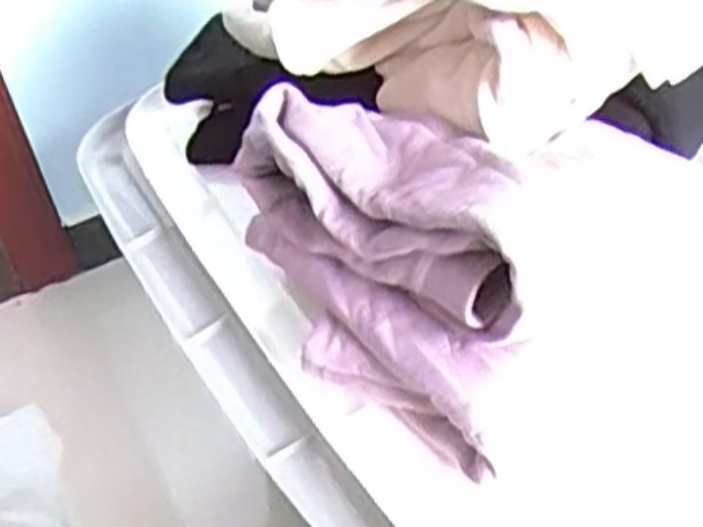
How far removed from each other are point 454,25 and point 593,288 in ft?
0.718

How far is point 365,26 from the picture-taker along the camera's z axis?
66.9 centimetres

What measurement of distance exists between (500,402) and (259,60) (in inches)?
15.12

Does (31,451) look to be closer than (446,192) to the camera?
No

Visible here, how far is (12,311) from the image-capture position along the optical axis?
51.43 inches

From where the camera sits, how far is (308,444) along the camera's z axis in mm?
681

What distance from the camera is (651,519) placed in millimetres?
609

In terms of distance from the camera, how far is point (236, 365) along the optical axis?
779 millimetres

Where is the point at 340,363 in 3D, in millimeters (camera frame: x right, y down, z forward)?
(-7, 67, 649)

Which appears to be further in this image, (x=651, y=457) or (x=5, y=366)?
(x=5, y=366)

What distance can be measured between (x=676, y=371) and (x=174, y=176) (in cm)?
49.2

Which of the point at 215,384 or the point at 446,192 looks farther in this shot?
the point at 215,384

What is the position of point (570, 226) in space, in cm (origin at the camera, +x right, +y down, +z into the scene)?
(12.9, -2.2, 56.9)

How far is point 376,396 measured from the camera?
2.138ft

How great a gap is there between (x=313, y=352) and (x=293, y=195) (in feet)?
0.375

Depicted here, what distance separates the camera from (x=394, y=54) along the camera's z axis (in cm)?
73.0

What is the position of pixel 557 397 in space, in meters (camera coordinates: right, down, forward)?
(0.125, 0.081, 0.585)

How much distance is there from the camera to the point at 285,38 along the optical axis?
0.687 m

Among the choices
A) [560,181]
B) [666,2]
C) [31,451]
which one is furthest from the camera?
[666,2]

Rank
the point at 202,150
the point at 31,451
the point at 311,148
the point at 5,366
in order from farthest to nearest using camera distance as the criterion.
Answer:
the point at 5,366 → the point at 31,451 → the point at 202,150 → the point at 311,148

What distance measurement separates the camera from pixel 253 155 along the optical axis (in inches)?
26.30

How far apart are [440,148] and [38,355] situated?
820 millimetres

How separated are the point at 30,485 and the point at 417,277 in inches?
25.86
